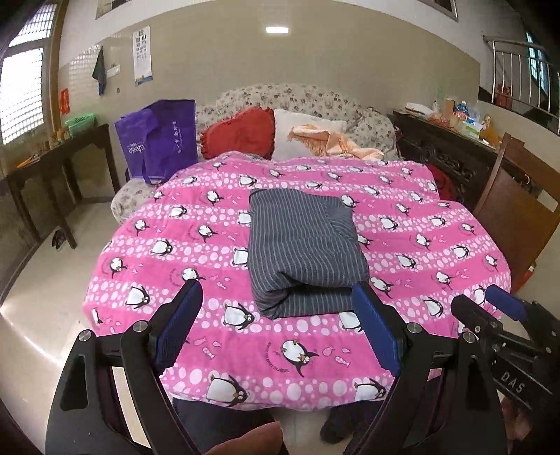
<question>Depth estimate for the red cushion near 242,133, please. Use a full sentence.</question>
<answer>The distance from the camera to the red cushion near 242,133 is 1038 mm.</answer>
<question>Which is closer: the folded grey pinstriped garment near 301,250, the pink penguin blanket near 420,245? Use a full sentence.</question>
<answer>The nearer to the camera, of the folded grey pinstriped garment near 301,250 and the pink penguin blanket near 420,245, is the folded grey pinstriped garment.</answer>
<question>Identify whichever of point 386,99 and point 145,317 lies farther from the camera. Use a full sentence.</question>
<answer>Given point 386,99 and point 145,317, the farther one from the lens is point 386,99.</answer>
<question>Kindly provide the distance between the red cushion near 242,133 and the pink penguin blanket near 420,245. Use a full sentence.</question>
<answer>The vector from the red cushion near 242,133 to the pink penguin blanket near 420,245 has a length of 958 mm.</answer>
<question>Of point 379,355 and point 345,203, which has the smaller depth? Use a full sentence.</question>
<answer>Point 379,355 and point 345,203 differ in depth, and the closer of them is point 379,355.</answer>
<question>I want to know how far point 292,402 is from the camera. Use a full sentence.</question>
<answer>In this image, the depth of point 292,402 is roughly 210 mm.</answer>
